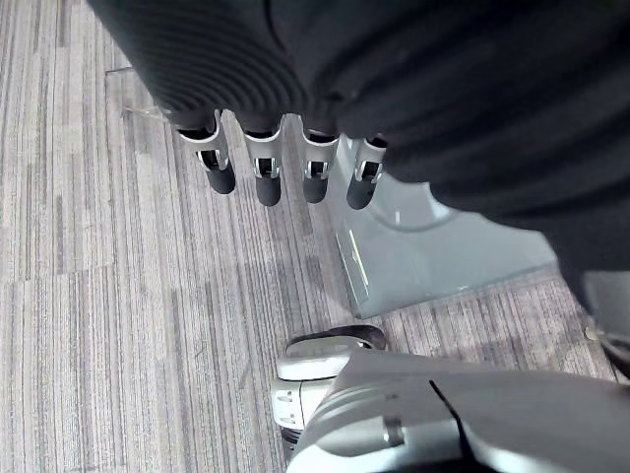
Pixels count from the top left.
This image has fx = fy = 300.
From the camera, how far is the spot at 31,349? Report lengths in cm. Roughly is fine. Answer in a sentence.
The z-distance from the camera to the spot at 31,349 is 58 centimeters.

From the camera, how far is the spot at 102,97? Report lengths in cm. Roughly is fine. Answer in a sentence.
The z-distance from the camera to the spot at 102,97 is 71 centimeters.

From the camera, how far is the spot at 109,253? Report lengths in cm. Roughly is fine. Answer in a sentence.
The z-distance from the camera to the spot at 109,253 is 62 centimeters.

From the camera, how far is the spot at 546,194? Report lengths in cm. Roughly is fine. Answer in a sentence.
The z-distance from the camera to the spot at 546,194 is 8 centimeters.

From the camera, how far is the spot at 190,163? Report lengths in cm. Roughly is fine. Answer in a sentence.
The z-distance from the camera to the spot at 190,163 is 66 centimeters.

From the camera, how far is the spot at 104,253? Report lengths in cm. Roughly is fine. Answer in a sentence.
The z-distance from the camera to the spot at 104,253 is 62 centimeters.

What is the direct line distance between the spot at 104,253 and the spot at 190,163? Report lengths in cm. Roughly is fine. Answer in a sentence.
As the crow flies, the spot at 104,253 to the spot at 190,163 is 26 centimeters.

